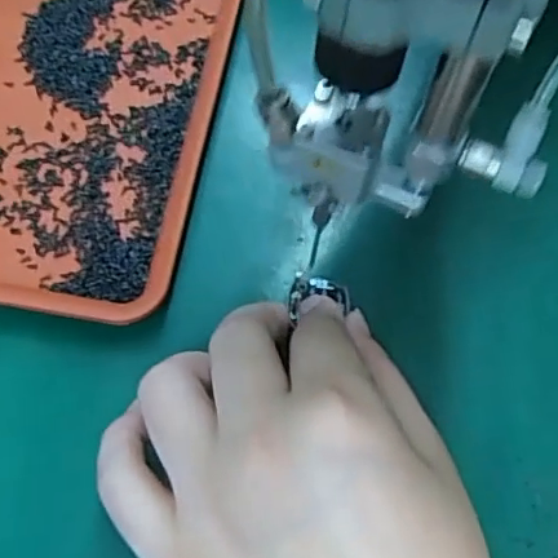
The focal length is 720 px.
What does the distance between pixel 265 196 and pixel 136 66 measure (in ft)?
0.311

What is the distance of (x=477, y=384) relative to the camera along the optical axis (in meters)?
0.278

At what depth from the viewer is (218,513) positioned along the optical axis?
20.8 centimetres

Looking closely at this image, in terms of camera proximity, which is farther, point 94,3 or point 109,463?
point 94,3

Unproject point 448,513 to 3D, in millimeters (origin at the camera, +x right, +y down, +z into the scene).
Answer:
(47, 65, 206)

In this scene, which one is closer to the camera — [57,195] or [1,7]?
[57,195]

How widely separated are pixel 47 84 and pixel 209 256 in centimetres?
11.6

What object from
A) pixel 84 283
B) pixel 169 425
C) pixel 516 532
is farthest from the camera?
pixel 84 283

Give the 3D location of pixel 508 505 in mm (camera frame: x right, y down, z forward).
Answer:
(83, 81, 265)

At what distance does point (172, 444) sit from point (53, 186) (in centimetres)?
14.4

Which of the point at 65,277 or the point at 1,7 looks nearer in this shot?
the point at 65,277

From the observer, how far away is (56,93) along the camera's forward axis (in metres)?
0.330

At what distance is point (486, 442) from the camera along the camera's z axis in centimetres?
27.2

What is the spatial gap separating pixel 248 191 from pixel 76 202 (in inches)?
2.91

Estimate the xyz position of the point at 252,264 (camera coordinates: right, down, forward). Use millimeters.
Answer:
(-11, -7, 304)

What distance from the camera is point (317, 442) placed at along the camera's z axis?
0.197 meters

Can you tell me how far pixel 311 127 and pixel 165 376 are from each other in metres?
0.092

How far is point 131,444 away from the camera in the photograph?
0.771 ft

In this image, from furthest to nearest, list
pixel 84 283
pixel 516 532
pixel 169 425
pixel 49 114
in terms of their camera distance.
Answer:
pixel 49 114
pixel 84 283
pixel 516 532
pixel 169 425

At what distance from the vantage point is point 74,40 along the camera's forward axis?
341 mm

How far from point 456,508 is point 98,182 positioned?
0.197 meters

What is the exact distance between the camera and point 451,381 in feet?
0.909

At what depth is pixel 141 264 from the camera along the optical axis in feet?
0.964
